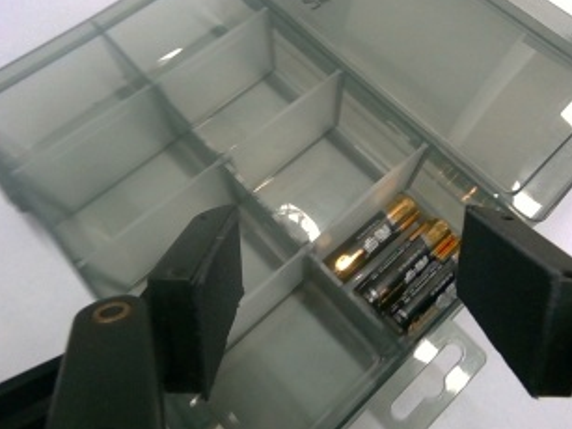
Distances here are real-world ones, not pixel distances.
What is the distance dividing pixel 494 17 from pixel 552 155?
91 millimetres

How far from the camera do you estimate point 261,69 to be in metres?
0.213

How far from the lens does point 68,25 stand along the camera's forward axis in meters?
0.242

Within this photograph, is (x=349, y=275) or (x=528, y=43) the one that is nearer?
(x=349, y=275)

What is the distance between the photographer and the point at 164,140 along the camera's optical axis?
20.2 cm

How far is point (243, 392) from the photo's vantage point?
16.3 centimetres

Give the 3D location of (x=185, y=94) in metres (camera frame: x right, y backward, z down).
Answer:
(-0.045, -0.187, -0.055)

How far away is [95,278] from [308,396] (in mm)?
93

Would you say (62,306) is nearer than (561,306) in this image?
No

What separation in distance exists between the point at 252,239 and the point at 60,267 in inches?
3.43

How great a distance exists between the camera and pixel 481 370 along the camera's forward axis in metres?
0.161

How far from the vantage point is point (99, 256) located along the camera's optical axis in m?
0.147

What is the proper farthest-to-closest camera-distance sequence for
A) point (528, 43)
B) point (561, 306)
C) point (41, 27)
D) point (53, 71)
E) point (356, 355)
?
point (41, 27), point (528, 43), point (53, 71), point (356, 355), point (561, 306)

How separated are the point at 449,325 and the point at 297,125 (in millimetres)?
102

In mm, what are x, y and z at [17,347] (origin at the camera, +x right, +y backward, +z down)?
(-112, -176, 56)

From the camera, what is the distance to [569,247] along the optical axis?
177 millimetres

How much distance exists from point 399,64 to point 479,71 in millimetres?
44

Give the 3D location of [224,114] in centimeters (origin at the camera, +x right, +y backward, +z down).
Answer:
(-3.1, -21.3, -5.2)

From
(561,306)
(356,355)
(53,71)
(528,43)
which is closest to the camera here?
(561,306)

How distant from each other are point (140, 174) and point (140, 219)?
2.40 inches

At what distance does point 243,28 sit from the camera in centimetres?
18.3

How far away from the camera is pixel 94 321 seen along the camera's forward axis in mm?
65

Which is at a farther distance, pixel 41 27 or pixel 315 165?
pixel 41 27
